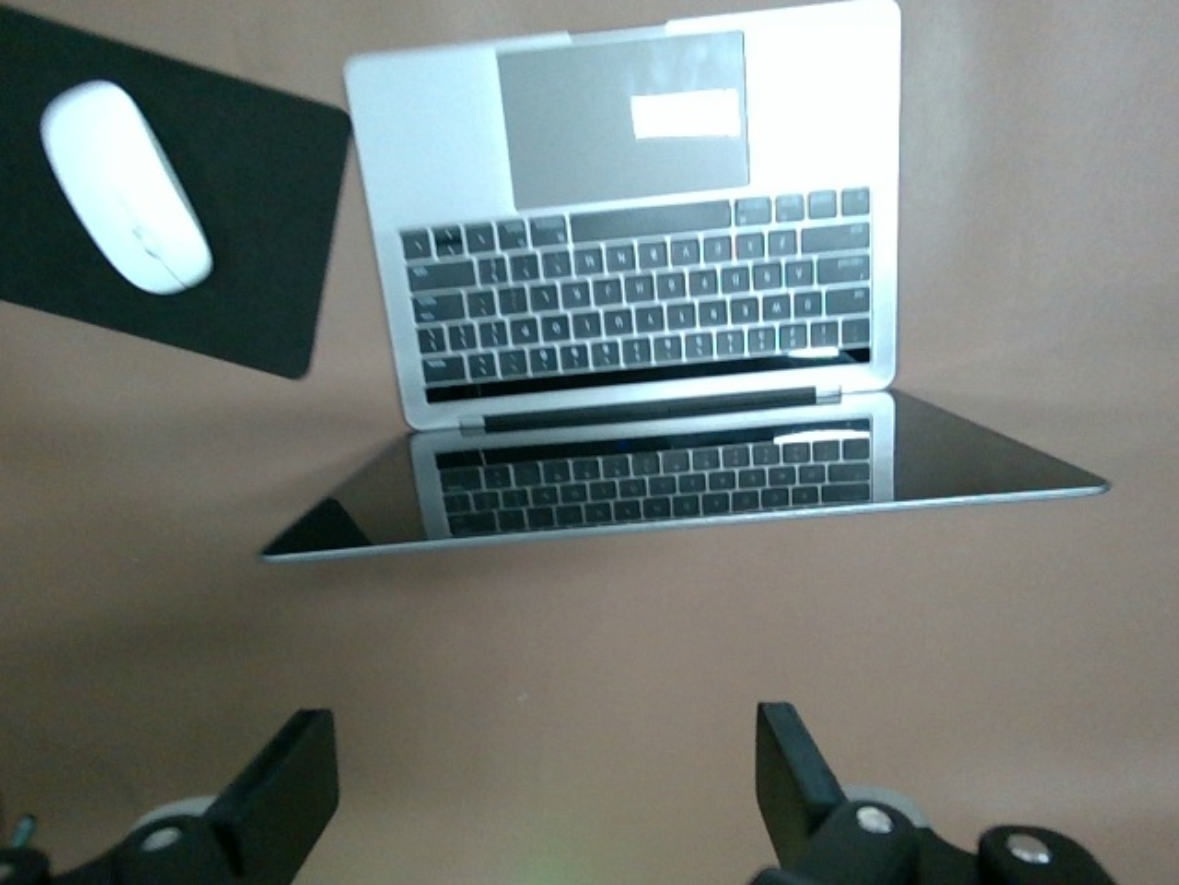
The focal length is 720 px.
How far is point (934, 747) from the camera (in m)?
0.514
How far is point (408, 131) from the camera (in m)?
0.399
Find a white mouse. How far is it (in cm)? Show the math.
Location: (107, 161)
Edge pixels: (78, 215), (169, 167)
Span in the image = √((169 − 78)² + (215 − 167)²) = 103 px
Physical span ≈ 5.8 cm
Depth = focal length × physical span ÷ span in the image = 720 × 5.8 ÷ 103 = 40.5 cm
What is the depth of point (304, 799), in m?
0.134
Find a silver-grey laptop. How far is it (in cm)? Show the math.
Location: (640, 222)
Edge pixels: (378, 251), (896, 195)
Span in the image = √((896 − 378)² + (251 − 195)²) = 521 px
Physical span ≈ 30.1 cm
Depth = focal length × physical span ÷ span in the image = 720 × 30.1 ÷ 521 = 41.6 cm
